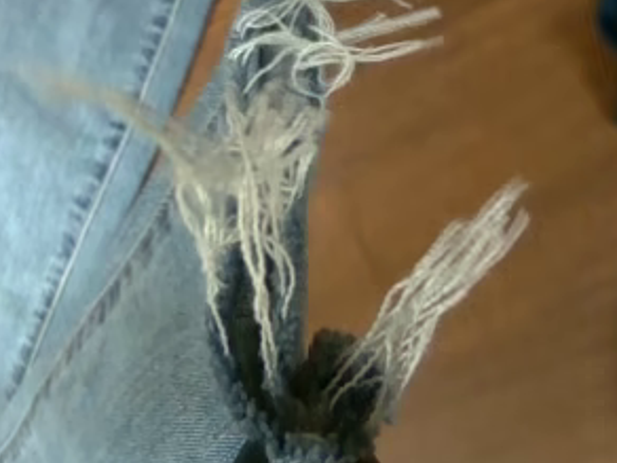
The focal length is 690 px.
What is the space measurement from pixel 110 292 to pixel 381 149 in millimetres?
177

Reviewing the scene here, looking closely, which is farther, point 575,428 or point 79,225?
point 79,225

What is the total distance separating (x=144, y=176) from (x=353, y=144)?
0.403 feet

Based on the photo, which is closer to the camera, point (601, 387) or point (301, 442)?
point (301, 442)

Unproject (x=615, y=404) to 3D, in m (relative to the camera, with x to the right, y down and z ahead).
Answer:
(0.144, 0.081, 0.327)

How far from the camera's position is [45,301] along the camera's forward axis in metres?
0.413

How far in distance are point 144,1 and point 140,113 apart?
0.207 feet

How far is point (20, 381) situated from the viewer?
42.5cm

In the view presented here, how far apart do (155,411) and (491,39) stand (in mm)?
270

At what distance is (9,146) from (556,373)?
333 mm

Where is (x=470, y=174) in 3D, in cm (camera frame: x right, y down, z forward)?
(7.9, -2.8, 33.6)

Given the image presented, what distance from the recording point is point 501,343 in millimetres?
339

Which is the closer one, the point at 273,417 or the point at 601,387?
the point at 273,417

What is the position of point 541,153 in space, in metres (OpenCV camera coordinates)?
(0.111, -0.037, 0.325)

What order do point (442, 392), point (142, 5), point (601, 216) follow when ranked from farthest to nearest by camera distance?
point (142, 5) > point (442, 392) > point (601, 216)

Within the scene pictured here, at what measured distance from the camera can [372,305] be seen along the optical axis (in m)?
0.356

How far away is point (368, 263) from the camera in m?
0.354

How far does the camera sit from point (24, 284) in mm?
417

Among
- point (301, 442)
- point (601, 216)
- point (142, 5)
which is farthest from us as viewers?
point (142, 5)

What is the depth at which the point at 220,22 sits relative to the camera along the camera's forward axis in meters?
0.366

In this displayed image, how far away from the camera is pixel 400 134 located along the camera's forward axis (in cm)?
34.4

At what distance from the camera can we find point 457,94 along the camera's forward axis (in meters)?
0.334

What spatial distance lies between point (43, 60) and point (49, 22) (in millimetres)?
23
